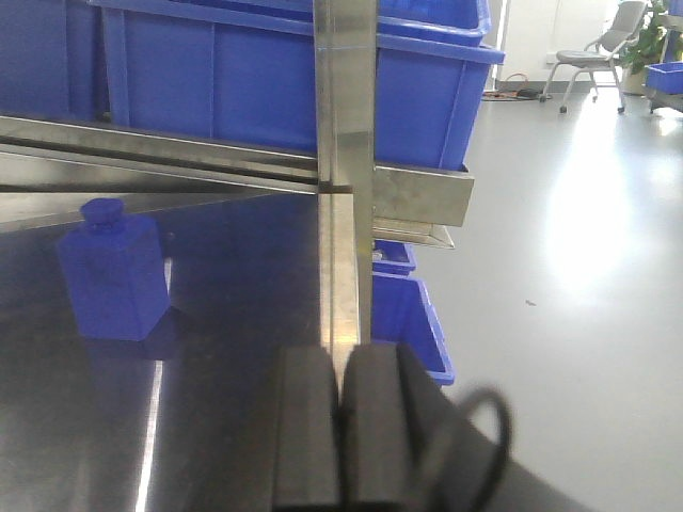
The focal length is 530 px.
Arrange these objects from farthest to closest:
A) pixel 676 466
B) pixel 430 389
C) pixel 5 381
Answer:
1. pixel 676 466
2. pixel 5 381
3. pixel 430 389

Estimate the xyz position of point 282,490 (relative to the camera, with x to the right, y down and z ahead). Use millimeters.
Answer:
(-8, 36, 75)

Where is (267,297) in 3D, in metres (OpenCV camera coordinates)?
(-0.057, 0.044, 0.400)

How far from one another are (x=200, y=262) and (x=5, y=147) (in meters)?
0.327

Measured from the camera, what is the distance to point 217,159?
0.637 meters

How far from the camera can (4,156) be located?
1.943 feet

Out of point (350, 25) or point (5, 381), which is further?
point (350, 25)

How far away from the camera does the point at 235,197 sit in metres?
0.585

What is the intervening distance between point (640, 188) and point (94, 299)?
2.760 metres

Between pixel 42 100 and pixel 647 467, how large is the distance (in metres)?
1.322

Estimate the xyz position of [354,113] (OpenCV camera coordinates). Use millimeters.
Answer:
(14, -135, 562)

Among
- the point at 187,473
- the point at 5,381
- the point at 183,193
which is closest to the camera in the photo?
the point at 187,473

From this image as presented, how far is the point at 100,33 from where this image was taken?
0.665 meters

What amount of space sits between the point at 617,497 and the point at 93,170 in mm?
1140

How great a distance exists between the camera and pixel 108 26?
1.943ft

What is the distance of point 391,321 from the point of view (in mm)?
1245

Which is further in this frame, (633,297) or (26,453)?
(633,297)

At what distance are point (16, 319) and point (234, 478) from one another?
36.0 cm

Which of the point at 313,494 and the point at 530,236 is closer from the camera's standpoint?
the point at 313,494

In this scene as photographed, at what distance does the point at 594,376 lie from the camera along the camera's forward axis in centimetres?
139.5

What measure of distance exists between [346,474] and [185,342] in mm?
289

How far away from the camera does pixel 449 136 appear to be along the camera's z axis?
0.648 m

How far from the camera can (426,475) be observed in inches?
3.04
